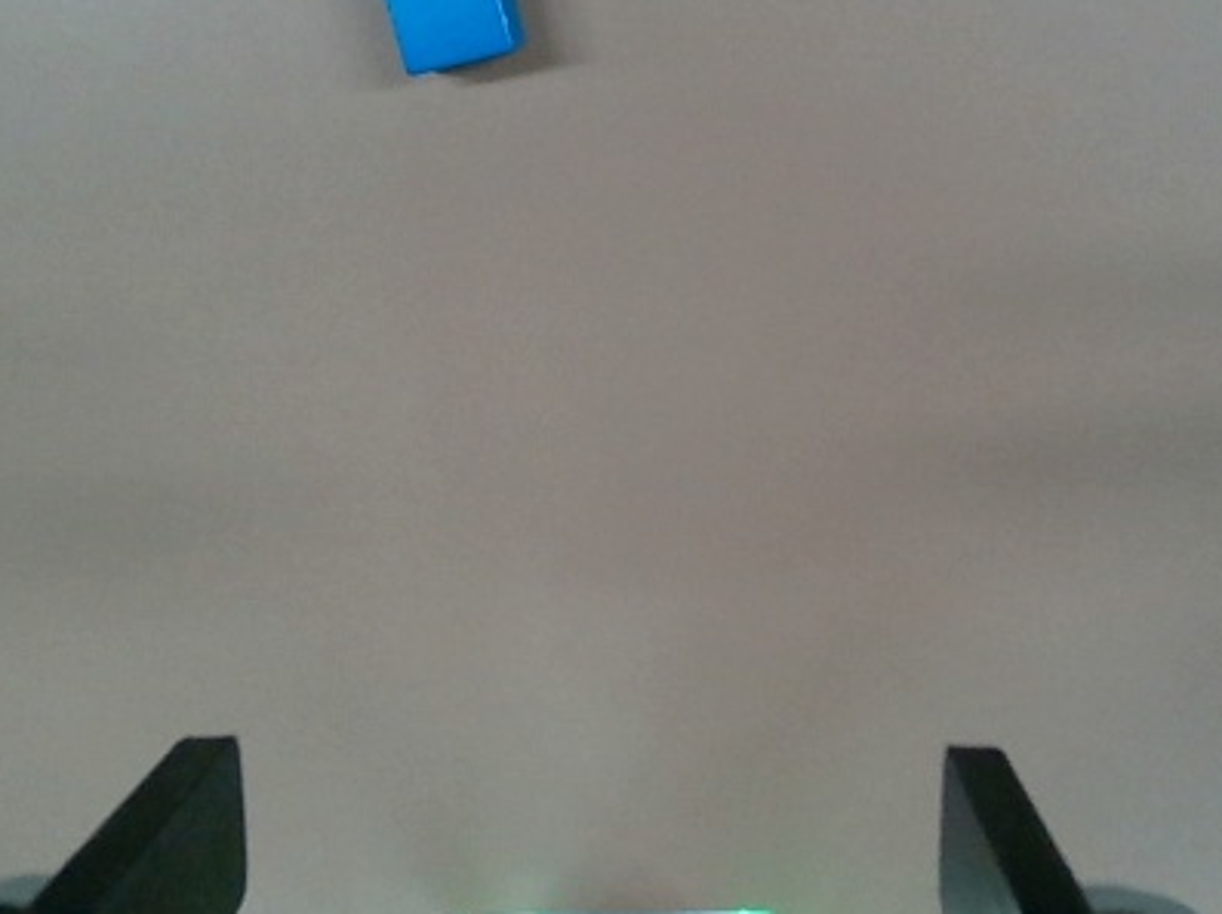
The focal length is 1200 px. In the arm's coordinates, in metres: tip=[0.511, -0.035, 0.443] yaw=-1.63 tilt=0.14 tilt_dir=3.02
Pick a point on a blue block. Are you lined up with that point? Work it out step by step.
Blue block: at (454, 10)
Going straight down, the gripper lands at: (660, 233)
Offset right in the image ≈ -0.089 m
Offset up in the image ≈ 0.108 m
Image right, in the arm's axes = (cos(yaw), sin(yaw)) = (cos(-1.63), sin(-1.63)) = (-0.059, -0.998)
Image up, in the arm's axes = (-sin(yaw), cos(yaw)) = (0.998, -0.059)
Move = offset right * image right + offset up * image up = -0.089 * (-0.059, -0.998) + 0.108 * (0.998, -0.059) = (0.113, 0.082) m
New position = tip + move = (0.511, -0.035) + (0.113, 0.082) = (0.624, 0.047) m
Distance to move = sqrt(0.113^2 + 0.082^2) = 0.140 m
Lined up (within 0.02 m)? 0.140 >= 0.02, so no
